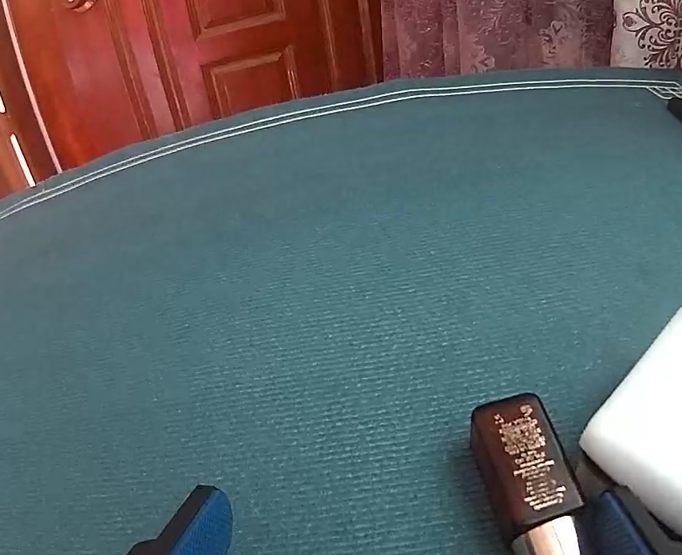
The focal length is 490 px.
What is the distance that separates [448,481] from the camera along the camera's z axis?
12.3 cm

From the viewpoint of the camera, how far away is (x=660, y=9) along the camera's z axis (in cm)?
34.2

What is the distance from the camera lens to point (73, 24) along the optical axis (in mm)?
836

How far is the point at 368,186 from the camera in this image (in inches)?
9.95

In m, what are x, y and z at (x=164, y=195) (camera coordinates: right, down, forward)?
(-0.113, -0.055, 0.297)

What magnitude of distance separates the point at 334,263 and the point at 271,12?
902 mm

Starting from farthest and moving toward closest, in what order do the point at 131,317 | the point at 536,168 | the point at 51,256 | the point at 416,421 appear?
the point at 51,256 > the point at 536,168 > the point at 131,317 > the point at 416,421

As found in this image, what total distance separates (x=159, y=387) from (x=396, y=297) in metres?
0.095

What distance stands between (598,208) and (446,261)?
0.086 metres

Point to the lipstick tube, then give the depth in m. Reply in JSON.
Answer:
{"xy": [536, 498], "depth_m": 0.096}

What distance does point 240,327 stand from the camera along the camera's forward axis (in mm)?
187

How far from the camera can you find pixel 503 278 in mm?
182

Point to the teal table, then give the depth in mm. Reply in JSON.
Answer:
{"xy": [260, 330], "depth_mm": 183}

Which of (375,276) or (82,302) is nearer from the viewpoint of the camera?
(375,276)

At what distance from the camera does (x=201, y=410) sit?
15.9 cm

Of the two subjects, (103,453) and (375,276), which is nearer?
(103,453)

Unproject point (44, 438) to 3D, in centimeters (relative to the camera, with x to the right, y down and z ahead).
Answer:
(-12.1, 5.7, 16.2)

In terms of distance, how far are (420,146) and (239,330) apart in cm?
16.3

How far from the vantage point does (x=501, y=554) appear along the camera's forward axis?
4.10 inches
